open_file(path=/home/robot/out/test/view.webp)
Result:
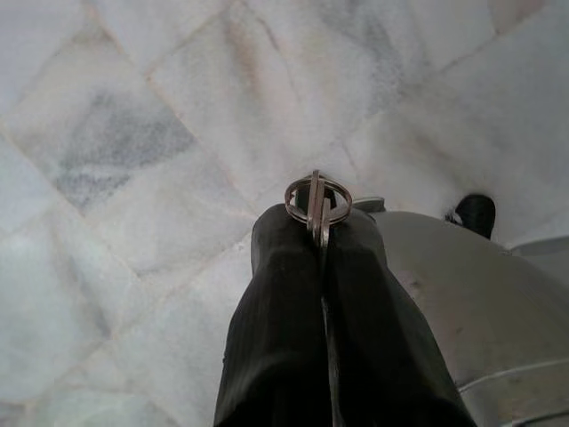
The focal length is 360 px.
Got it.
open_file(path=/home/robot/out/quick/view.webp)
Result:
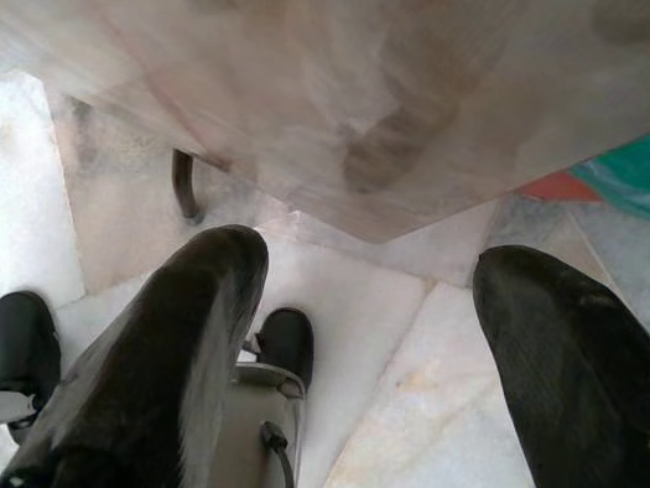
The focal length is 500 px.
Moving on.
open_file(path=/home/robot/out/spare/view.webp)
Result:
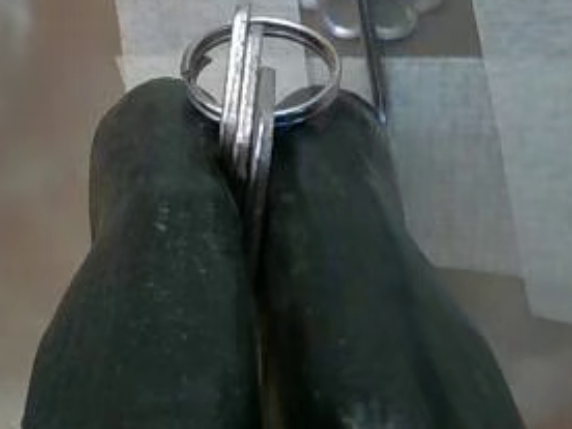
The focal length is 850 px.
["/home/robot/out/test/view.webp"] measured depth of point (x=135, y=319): 26 inches.
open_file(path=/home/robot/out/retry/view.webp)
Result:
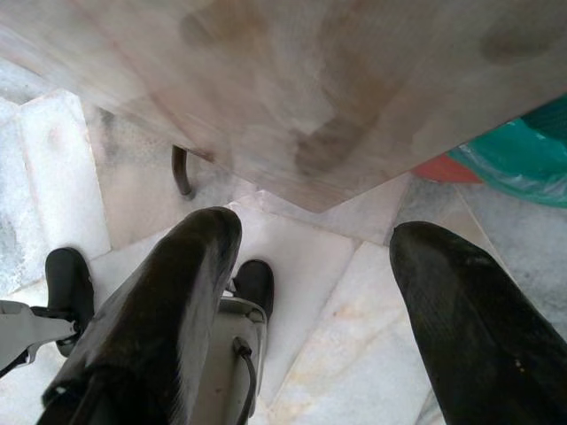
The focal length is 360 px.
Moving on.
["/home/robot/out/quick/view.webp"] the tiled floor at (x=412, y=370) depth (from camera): 25 inches.
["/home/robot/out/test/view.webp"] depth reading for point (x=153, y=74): 23 inches.
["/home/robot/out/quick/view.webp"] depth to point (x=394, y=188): 8 inches.
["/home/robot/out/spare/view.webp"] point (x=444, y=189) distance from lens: 5 inches.
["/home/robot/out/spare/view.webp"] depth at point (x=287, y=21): 5 inches.
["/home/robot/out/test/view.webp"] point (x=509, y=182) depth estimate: 24 inches.
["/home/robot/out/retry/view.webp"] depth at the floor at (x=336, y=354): 25 inches.
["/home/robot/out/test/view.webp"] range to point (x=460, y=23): 22 inches.
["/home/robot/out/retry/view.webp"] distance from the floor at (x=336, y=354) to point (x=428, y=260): 24 inches.
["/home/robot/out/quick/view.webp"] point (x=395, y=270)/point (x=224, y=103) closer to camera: Point (x=224, y=103).
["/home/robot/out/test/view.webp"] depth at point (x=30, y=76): 23 inches.
